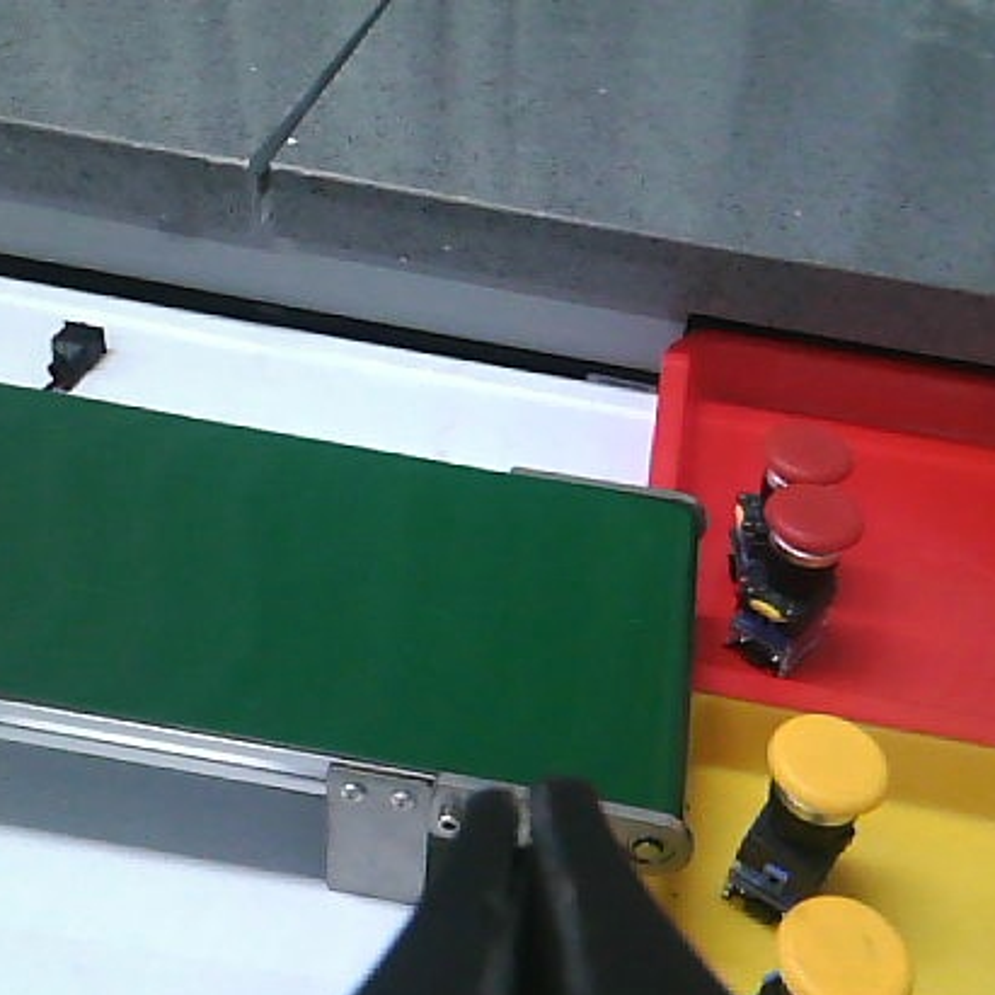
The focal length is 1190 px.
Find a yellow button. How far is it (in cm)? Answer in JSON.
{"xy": [848, 969], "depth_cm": 32.5}
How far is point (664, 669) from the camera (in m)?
0.41
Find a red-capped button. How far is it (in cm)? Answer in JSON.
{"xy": [804, 453], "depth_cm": 49.2}
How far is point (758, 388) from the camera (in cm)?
63.3
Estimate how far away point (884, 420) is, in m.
0.63
